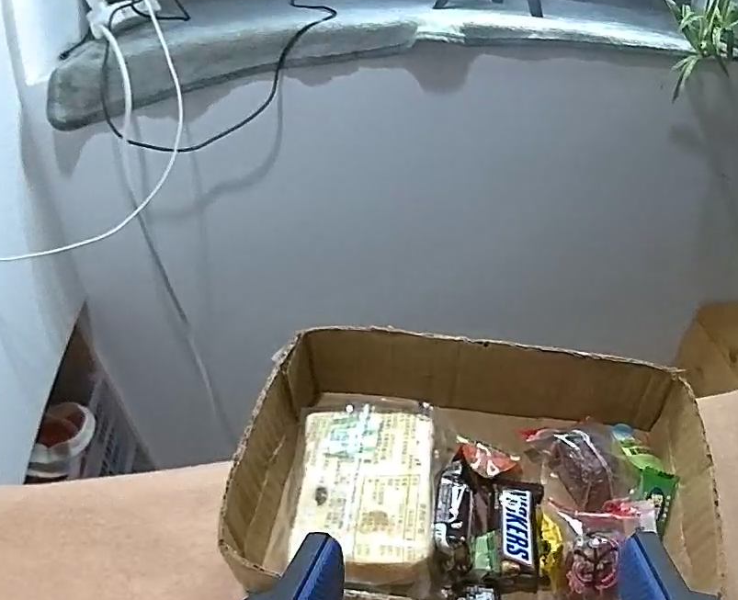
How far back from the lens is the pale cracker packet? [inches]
Depth: 11.6 in.

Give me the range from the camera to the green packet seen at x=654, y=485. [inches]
That's 11.5 in.

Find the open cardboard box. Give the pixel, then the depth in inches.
x=705, y=485, 10.2 in

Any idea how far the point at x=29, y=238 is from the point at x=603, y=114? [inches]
Around 27.8 in, point to point.

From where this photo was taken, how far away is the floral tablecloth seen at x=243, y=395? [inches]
I can't see the floral tablecloth here.

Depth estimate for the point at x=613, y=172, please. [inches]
Roughly 27.0 in.

